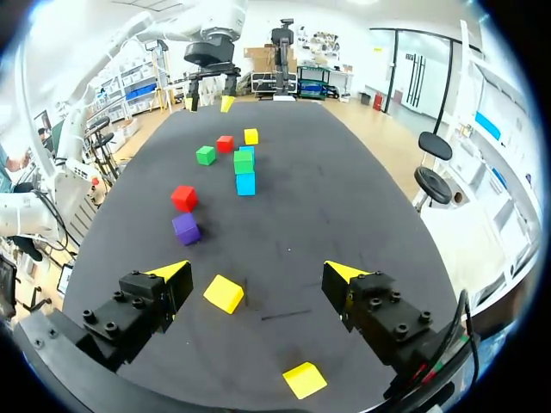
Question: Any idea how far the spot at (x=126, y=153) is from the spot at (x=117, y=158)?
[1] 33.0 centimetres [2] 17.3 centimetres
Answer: 2

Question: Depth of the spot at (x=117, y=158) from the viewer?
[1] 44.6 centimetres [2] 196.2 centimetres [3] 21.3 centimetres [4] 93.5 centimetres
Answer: 2

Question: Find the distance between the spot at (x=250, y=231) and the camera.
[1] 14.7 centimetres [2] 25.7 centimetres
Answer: 2

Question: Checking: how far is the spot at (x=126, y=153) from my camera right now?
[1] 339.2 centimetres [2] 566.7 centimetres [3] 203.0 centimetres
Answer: 3

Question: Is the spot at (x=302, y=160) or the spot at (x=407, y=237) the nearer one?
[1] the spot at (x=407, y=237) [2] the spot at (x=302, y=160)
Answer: 1

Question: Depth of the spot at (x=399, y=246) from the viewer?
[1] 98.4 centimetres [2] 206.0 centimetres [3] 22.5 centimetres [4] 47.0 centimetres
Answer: 3

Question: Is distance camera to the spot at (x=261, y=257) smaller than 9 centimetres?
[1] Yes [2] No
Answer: 2

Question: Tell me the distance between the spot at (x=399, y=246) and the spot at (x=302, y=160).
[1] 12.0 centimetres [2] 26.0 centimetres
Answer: 2

